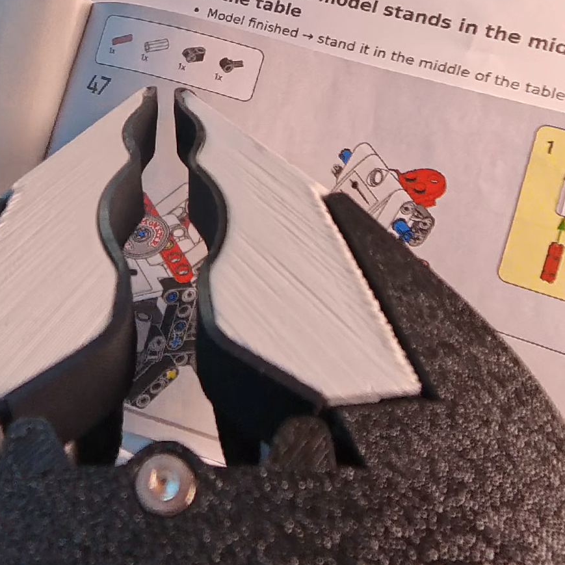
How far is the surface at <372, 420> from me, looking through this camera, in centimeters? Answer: The depth is 7.1 cm.
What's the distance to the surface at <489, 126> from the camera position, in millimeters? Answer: Around 160 mm.
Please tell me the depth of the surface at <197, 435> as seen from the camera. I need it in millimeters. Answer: The surface at <197, 435> sits about 168 mm away.
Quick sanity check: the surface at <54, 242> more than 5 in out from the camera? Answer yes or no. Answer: no
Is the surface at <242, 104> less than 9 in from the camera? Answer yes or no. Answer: yes
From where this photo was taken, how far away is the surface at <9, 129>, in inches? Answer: 6.1 in.
